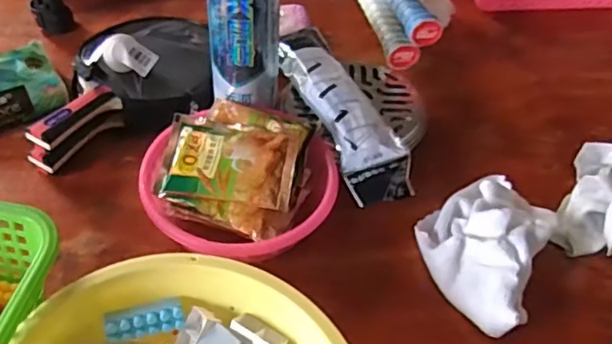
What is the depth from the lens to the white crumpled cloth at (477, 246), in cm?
50.3
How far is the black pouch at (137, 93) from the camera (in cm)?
66.1
